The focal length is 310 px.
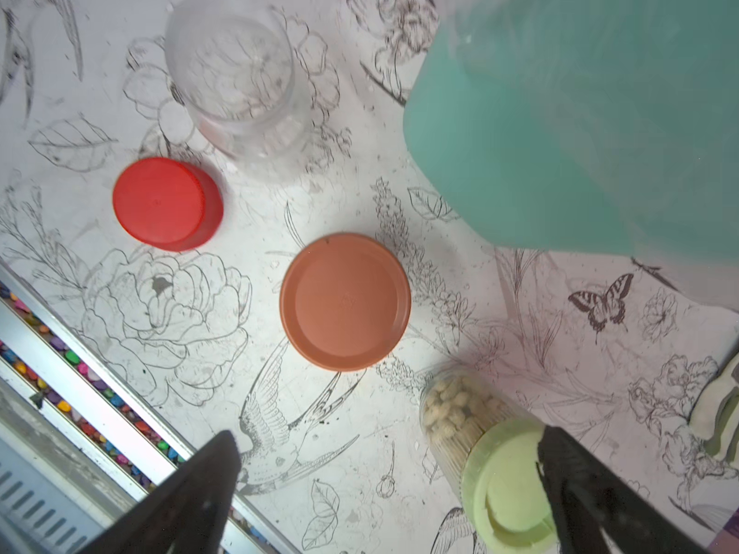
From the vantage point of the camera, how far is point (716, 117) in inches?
3.16

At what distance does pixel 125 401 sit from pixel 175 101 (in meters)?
0.247

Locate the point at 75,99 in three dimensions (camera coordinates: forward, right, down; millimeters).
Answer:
(267, -238, -134)

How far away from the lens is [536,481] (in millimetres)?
198

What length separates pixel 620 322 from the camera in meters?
0.356

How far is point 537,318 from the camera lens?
340mm

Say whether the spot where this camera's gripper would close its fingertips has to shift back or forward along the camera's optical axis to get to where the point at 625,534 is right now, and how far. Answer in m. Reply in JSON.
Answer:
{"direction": "back", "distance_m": 0.035}

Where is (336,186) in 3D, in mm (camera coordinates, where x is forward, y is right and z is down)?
(300, -30, -81)

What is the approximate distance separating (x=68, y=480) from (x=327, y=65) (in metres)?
0.405

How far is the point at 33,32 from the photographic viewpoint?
0.853ft

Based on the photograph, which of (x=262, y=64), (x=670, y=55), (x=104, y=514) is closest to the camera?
(x=670, y=55)

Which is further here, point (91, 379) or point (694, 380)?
point (694, 380)

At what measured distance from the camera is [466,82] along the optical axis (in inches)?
6.33

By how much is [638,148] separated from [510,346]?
0.266 metres

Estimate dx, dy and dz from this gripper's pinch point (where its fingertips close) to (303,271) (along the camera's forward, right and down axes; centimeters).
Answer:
(9.4, -4.6, -5.2)

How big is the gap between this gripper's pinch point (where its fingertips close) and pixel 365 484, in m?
0.271

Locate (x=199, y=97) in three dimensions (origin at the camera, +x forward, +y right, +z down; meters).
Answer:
(0.165, -0.087, -0.086)

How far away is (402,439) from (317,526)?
11.3 centimetres

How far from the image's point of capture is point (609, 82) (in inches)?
3.78

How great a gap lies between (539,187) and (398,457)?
11.00 inches

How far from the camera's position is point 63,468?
0.920 ft

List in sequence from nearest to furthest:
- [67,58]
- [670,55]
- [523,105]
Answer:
[670,55]
[523,105]
[67,58]

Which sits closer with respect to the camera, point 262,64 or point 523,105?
point 523,105

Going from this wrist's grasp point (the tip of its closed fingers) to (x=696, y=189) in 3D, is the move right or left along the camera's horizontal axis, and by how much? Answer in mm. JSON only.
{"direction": "right", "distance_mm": 107}

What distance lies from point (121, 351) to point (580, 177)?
35.8 cm

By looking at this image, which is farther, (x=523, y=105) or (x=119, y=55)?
(x=119, y=55)

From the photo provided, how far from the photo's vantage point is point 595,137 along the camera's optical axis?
0.116 meters
